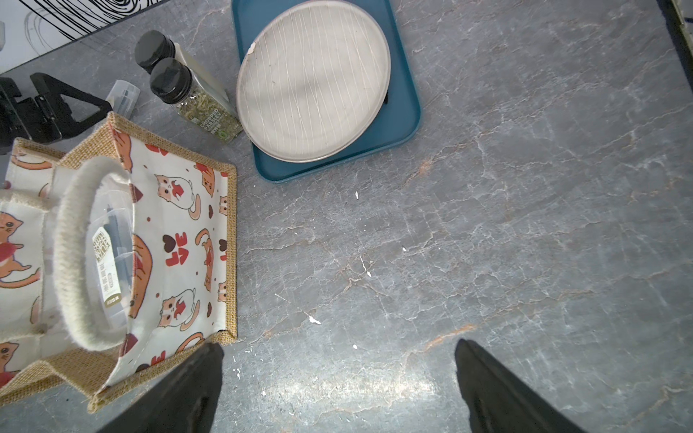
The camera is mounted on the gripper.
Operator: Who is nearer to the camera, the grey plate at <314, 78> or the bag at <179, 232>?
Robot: bag
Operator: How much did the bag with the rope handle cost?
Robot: I can't tell its price from a photo.
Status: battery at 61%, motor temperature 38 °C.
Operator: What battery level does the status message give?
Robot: 61%
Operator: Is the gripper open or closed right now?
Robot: The gripper is open, with its two fingers spread apart.
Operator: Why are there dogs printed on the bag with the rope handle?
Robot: They're cats, not dogs.
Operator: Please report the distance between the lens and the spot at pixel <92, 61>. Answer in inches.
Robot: 17.7
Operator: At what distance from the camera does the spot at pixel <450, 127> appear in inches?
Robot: 11.1
